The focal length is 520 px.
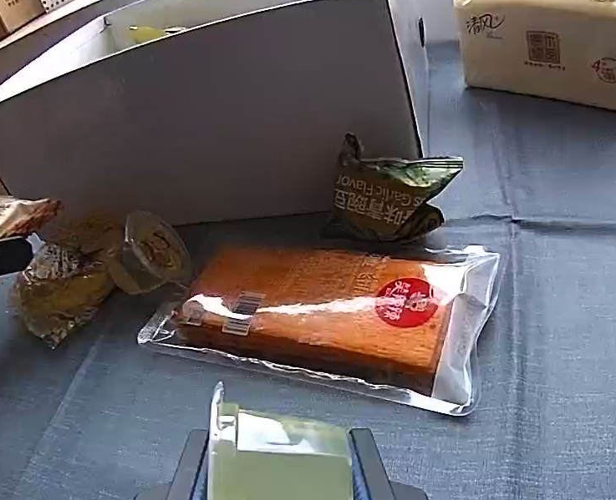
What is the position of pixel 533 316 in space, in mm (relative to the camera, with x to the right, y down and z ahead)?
(95, 26, 201)

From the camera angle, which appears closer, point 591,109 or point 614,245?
point 614,245

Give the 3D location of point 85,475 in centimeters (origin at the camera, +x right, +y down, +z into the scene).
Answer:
(-9.7, 9.7, 19.5)

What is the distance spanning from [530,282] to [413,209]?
63 millimetres

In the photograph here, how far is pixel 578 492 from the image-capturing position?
0.463ft

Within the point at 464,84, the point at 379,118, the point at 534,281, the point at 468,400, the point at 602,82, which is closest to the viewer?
the point at 468,400

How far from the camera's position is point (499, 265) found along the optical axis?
0.224m

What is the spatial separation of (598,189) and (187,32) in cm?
22.8

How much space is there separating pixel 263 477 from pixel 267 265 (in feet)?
0.506

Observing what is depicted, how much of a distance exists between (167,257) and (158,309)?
0.029 meters

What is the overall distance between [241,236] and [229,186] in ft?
0.099

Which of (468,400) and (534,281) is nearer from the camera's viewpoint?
(468,400)

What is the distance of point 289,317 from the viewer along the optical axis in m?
0.219

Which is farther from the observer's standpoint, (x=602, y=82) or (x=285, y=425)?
(x=602, y=82)

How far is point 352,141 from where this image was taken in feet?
0.810

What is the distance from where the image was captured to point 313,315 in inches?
8.50

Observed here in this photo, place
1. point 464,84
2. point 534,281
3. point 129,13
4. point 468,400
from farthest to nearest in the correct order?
point 129,13 > point 464,84 > point 534,281 > point 468,400

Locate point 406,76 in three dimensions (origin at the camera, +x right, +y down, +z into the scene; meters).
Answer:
(0.047, -0.083, 0.231)

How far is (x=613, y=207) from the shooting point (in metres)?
0.237

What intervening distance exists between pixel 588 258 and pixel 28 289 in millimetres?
312

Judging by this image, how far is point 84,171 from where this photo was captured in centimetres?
30.6

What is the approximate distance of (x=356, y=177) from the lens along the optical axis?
0.804 ft

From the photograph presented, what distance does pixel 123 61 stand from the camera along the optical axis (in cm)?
24.8
